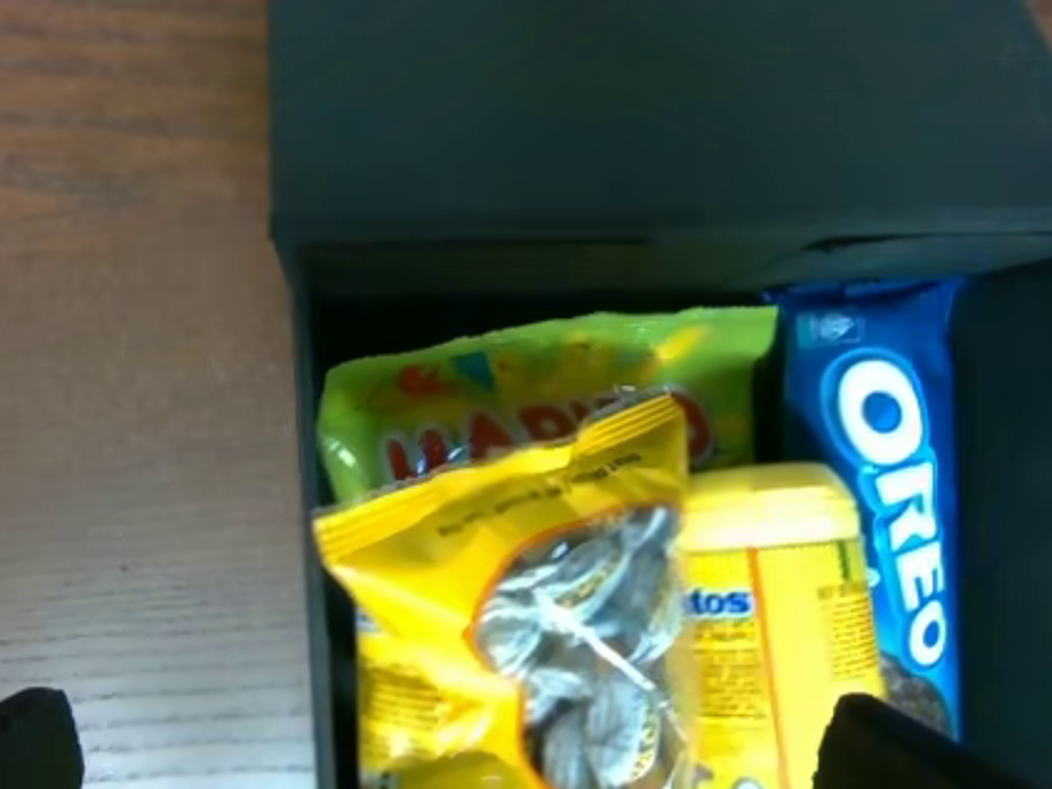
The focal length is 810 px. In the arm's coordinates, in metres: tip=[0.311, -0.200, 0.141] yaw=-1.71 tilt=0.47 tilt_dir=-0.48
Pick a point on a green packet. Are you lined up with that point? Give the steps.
Green packet: at (473, 411)
Going straight down, the gripper lands at: (388, 633)
Gap right in the picture ~ 0.024 m
Gap up in the picture ~ 0.042 m
Picture right, in the arm's axes = (cos(yaw), sin(yaw)) = (cos(-1.71), sin(-1.71)) = (-0.139, -0.990)
Picture up, in the arm's axes = (-sin(yaw), cos(yaw)) = (0.990, -0.139)
Move = gap right * picture right + gap up * picture up = 0.024 * (-0.139, -0.990) + 0.042 * (0.990, -0.139) = (0.038, -0.030) m
New position = tip + move = (0.311, -0.200) + (0.038, -0.030) = (0.349, -0.230) m
Length of the move = sqrt(0.038**2 + (-0.030)**2) = 0.048 m
Lined up (within 0.02 m)? 0.048 >= 0.02, so no
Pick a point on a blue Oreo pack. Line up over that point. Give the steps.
Blue Oreo pack: at (881, 533)
Going straight down, the gripper lands at: (388, 633)
Gap right in the picture ~ 0.132 m
Gap up in the picture ~ 0.012 m
Picture right, in the arm's axes = (cos(yaw), sin(yaw)) = (cos(-1.71), sin(-1.71)) = (-0.139, -0.990)
Picture up, in the arm's axes = (-sin(yaw), cos(yaw)) = (0.990, -0.139)
Move = gap right * picture right + gap up * picture up = 0.132 * (-0.139, -0.990) + 0.012 * (0.990, -0.139) = (-0.006, -0.132) m
New position = tip + move = (0.311, -0.200) + (-0.006, -0.132) = (0.305, -0.332) m
Length of the move = sqrt((-0.006)**2 + (-0.132)**2) = 0.132 m
Lined up before the move (within 0.02 m)? 0.132 >= 0.02, so no
